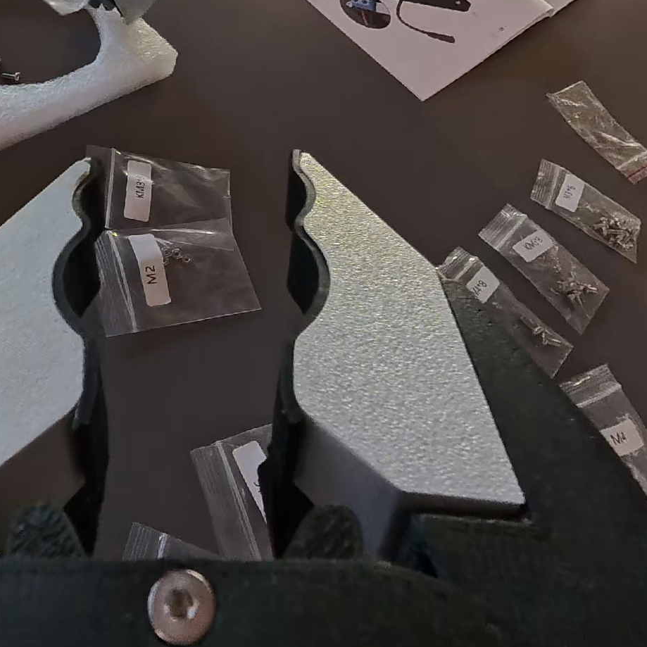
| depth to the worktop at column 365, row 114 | 30.2 cm |
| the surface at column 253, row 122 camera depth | 26.1 cm |
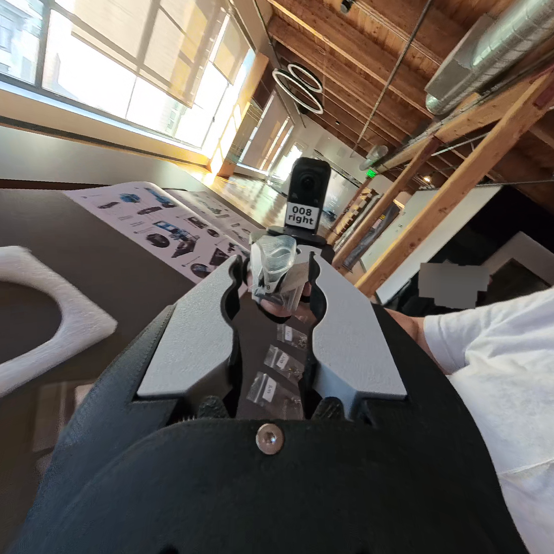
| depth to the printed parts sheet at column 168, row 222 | 40.1 cm |
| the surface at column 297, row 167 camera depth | 25.7 cm |
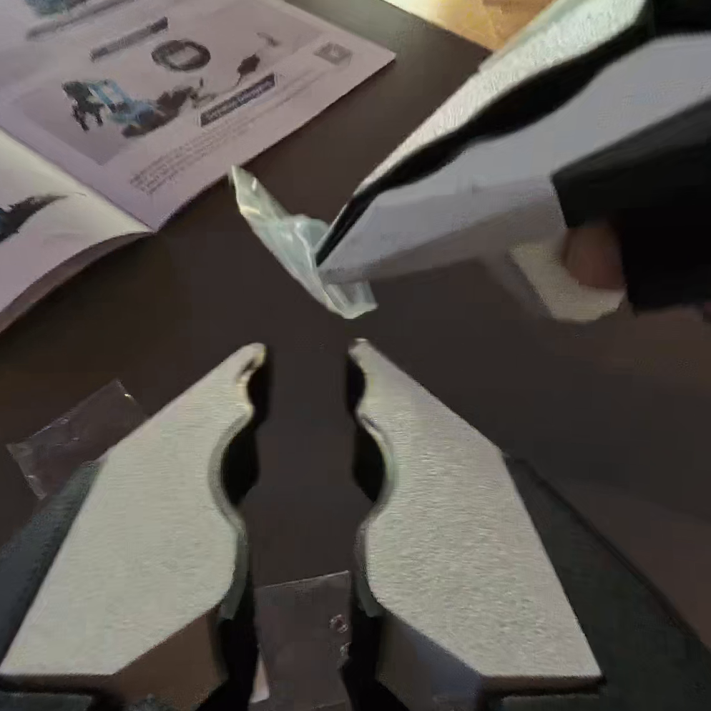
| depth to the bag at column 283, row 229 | 16.0 cm |
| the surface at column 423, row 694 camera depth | 6.7 cm |
